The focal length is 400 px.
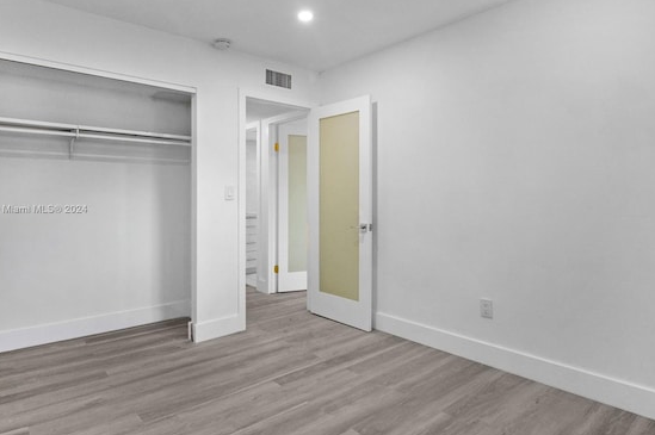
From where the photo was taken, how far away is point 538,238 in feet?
8.97

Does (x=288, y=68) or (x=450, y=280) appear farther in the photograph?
(x=288, y=68)

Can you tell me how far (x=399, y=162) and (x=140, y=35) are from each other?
2.39 m

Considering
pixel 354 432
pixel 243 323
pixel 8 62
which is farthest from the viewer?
pixel 243 323

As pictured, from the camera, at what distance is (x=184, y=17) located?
9.75 ft

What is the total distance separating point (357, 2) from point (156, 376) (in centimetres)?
295

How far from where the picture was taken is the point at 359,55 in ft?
12.5

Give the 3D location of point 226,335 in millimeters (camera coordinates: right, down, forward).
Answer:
(-916, 1061, 3600)

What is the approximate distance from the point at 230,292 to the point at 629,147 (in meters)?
3.14

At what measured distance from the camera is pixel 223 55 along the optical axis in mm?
3565

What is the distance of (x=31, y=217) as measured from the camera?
321 centimetres

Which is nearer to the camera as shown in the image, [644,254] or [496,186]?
[644,254]

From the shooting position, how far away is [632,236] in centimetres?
235

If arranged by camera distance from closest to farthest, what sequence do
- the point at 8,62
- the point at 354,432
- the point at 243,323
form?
1. the point at 354,432
2. the point at 8,62
3. the point at 243,323

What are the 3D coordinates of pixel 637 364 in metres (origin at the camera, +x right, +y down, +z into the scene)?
(1.76, 0.83, 2.35)

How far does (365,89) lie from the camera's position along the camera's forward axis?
3852 mm

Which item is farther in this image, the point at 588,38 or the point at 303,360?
the point at 303,360

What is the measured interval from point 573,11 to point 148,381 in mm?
3632

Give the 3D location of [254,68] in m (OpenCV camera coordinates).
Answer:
(-0.70, -1.42, 3.77)

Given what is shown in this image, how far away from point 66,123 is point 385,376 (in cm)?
330

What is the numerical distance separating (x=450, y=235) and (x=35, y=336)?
3.47 meters

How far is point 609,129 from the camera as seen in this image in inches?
95.1

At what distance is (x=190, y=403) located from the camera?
7.84 ft
